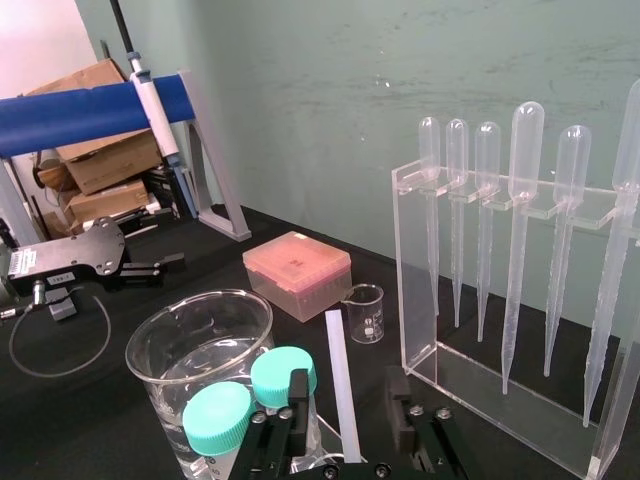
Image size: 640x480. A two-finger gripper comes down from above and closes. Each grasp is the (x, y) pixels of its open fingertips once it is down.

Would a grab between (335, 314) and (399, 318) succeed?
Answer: Yes

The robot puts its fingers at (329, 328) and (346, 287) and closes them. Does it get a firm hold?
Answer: No

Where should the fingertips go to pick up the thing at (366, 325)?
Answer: [[335, 320], [395, 314]]

